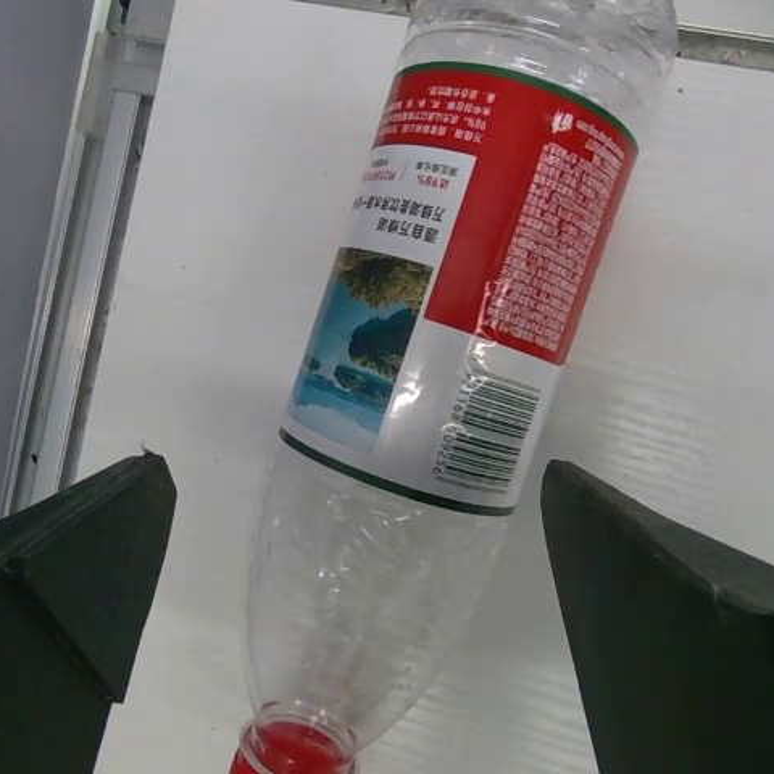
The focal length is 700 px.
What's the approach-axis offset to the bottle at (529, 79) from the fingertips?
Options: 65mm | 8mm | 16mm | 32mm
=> 65mm
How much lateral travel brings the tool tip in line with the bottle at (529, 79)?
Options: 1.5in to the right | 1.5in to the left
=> 1.5in to the right
